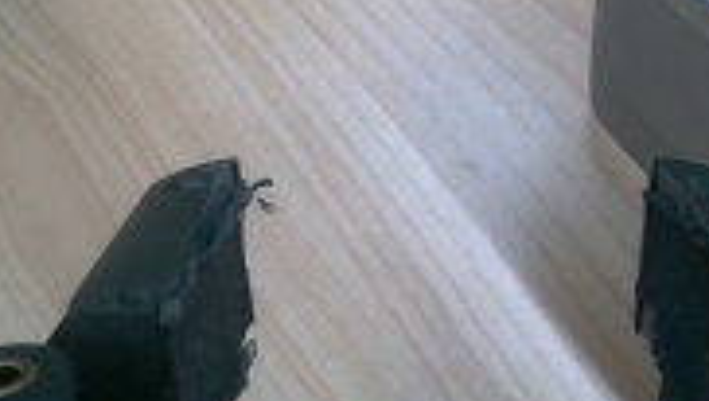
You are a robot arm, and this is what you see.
Q: Using depth, how far is the spot at (17, 21) from the spot at (68, 387)? Tell me briefly.
A: Best guess: 18.3 cm.
Q: What depth does the camera see the spot at (17, 21) at? Tell me briefly.
A: About 22.7 cm from the camera.
Q: Judging by depth only, is the spot at (262, 60) nearer to the viewer than the spot at (68, 387)? Yes or no?
A: No
